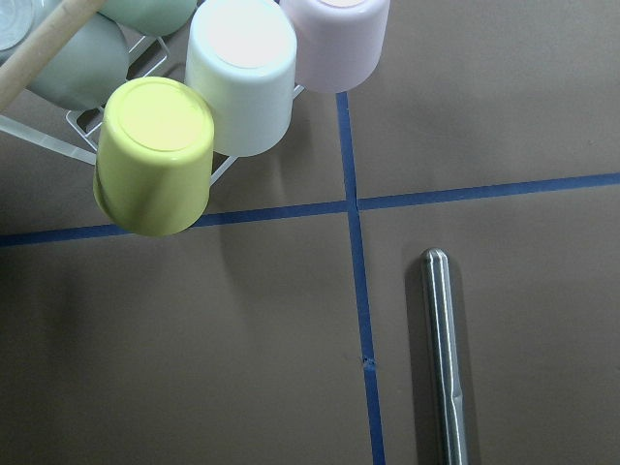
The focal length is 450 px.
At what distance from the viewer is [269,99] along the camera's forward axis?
25.7cm

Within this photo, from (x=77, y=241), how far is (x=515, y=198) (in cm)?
37.8

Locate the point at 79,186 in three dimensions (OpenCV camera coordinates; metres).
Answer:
(-0.201, -0.043, 0.393)

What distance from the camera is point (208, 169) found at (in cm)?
27.2

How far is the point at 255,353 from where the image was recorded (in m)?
0.382

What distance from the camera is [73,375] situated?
386 millimetres

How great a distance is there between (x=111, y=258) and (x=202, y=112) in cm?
19.8

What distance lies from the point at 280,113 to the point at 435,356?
22.8 centimetres

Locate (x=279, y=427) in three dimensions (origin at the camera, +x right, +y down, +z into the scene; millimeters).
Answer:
(-26, 162, 379)

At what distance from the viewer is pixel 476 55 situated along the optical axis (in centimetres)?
38.6

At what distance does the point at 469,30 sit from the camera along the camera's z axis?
0.387 m

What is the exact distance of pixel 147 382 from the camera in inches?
15.12

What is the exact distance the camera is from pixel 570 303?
375mm

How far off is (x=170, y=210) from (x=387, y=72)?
227mm

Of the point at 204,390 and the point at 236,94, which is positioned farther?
the point at 204,390

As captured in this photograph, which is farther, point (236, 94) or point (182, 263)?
point (182, 263)

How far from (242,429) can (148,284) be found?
14.7 centimetres

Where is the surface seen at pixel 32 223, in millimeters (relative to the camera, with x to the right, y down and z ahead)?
(-243, -10, 393)

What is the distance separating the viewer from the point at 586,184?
378 millimetres

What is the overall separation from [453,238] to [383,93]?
13.8 cm

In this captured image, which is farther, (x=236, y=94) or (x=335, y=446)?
(x=335, y=446)
